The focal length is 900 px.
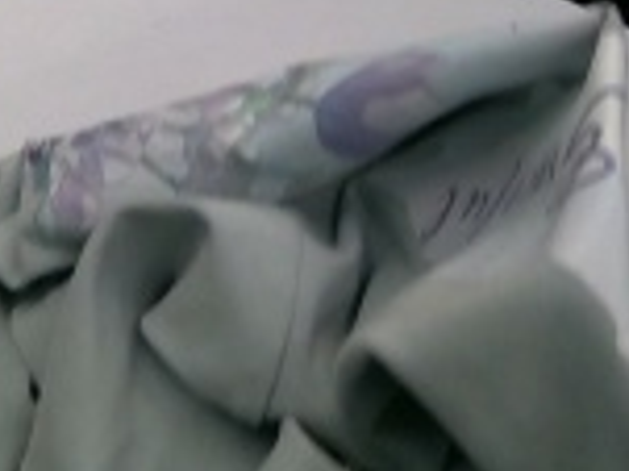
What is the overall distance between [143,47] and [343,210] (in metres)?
0.234

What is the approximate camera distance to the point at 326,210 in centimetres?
22.9

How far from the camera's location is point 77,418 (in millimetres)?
199

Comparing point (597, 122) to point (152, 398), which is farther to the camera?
point (152, 398)

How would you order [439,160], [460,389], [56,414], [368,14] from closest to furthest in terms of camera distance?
1. [460,389]
2. [56,414]
3. [439,160]
4. [368,14]

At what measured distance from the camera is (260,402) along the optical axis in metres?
0.205

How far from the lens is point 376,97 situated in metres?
0.208

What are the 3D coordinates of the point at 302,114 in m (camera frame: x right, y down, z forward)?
(-0.003, -0.029, 0.213)

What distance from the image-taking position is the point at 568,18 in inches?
7.82

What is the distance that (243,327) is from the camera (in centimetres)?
20.4

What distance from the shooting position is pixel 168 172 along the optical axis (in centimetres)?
22.1

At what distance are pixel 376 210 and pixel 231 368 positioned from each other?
0.056m

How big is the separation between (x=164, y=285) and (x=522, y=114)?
9.2cm

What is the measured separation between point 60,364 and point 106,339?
0.47 inches

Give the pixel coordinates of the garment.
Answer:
(318, 385)

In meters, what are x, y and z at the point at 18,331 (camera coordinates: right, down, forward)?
(-0.077, 0.025, 0.230)

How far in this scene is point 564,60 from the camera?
19.9 centimetres

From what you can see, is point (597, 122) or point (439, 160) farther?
point (439, 160)
